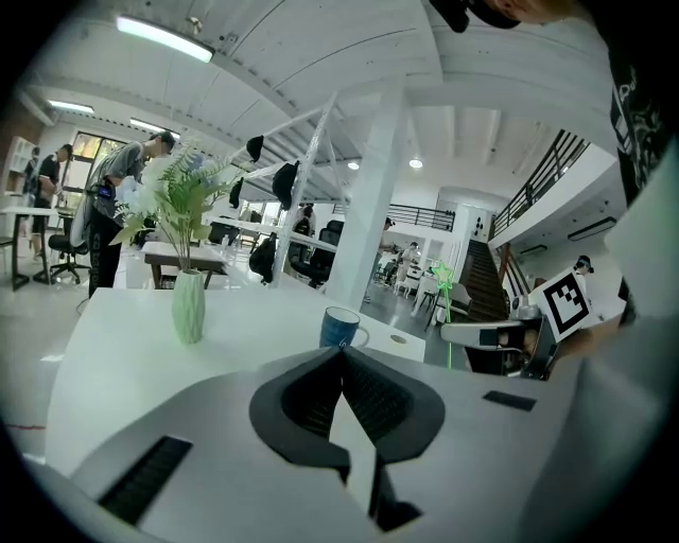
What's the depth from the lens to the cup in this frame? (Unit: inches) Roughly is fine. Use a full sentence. From the viewpoint of this photo, the cup is 13 inches away.
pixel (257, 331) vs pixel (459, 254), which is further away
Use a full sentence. As for pixel (257, 331) and pixel (459, 254), the farther away is pixel (459, 254).
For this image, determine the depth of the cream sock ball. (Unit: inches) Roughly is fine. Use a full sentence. I can't answer that: there isn't a cream sock ball in the photo.
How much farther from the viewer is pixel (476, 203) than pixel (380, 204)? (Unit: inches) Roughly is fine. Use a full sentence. The camera's distance to pixel (476, 203) is greater than its distance to pixel (380, 204) by 160 inches.
